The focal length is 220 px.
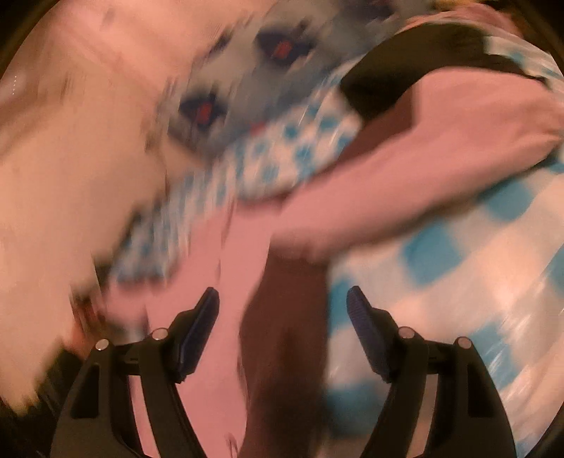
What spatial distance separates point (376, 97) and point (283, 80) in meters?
0.614

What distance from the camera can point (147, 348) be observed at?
6.4 cm

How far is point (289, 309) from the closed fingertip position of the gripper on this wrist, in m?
0.088

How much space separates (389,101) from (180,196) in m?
0.804

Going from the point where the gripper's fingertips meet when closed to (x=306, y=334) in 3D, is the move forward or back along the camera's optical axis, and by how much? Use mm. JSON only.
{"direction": "forward", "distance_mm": 55}

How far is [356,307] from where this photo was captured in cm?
10.0

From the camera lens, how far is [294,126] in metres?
0.576

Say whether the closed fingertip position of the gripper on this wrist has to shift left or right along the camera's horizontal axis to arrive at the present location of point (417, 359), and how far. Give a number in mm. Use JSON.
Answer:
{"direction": "right", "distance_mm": 47}

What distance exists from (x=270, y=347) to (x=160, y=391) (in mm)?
152

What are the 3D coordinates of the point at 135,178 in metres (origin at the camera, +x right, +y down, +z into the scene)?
(-0.945, -0.357, 1.130)

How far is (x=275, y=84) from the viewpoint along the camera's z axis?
710 mm

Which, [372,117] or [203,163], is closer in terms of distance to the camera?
[372,117]

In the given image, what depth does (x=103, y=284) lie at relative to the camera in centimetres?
63.7

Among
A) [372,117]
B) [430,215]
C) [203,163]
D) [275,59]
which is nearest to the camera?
[430,215]

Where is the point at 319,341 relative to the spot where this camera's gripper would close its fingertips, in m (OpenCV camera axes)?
(0.034, 0.062, 0.050)

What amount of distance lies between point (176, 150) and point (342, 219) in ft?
3.669

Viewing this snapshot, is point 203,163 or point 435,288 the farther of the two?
point 203,163

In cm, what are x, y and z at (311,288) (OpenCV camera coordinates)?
(3.0, 5.7, 21.9)

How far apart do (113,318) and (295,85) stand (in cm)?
106.1

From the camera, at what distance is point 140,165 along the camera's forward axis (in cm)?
107.8

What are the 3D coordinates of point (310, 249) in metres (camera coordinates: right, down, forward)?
(0.033, 0.018, 0.245)

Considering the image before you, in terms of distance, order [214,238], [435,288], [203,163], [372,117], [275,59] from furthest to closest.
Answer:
[203,163], [275,59], [214,238], [372,117], [435,288]

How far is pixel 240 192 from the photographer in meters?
0.599

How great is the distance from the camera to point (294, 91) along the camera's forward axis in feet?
2.401

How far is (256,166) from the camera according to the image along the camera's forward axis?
587 mm

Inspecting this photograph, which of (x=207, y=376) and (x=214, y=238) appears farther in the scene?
(x=214, y=238)

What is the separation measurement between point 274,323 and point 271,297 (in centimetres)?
3.3
